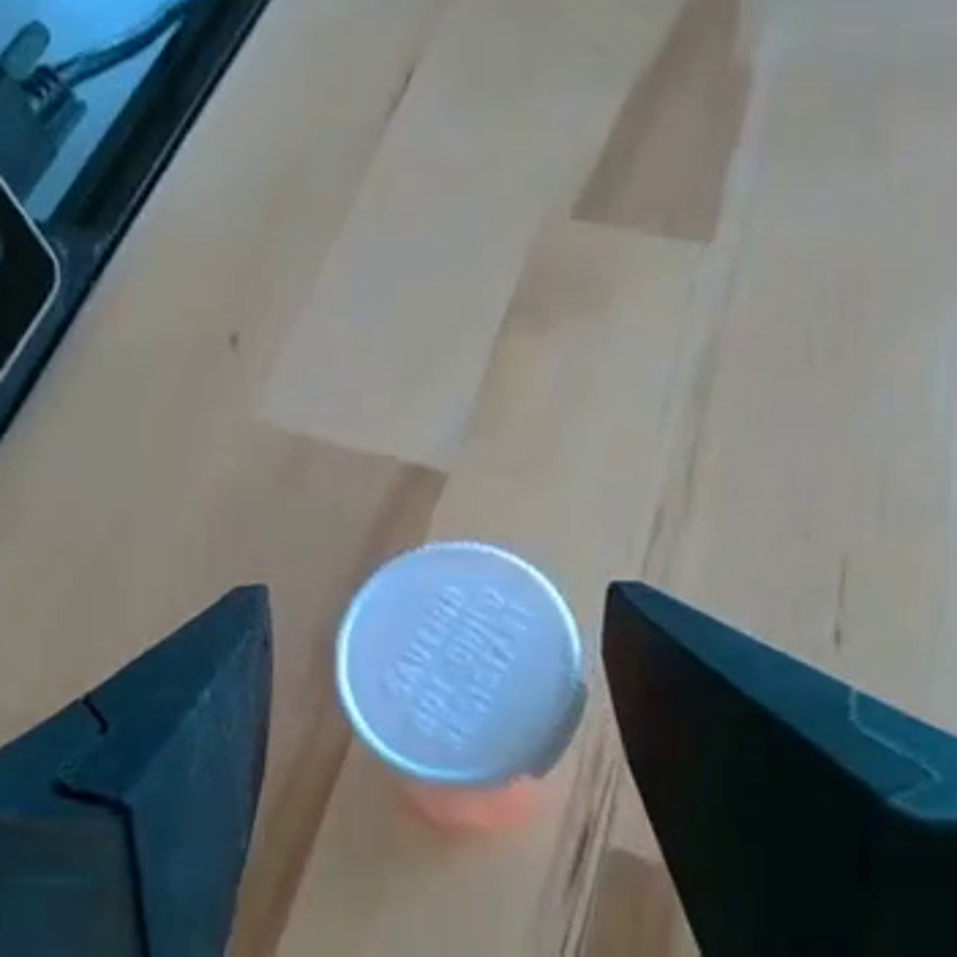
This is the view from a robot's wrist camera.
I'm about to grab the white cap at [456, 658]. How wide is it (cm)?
2.6 cm
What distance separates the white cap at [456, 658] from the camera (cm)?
9.3 cm
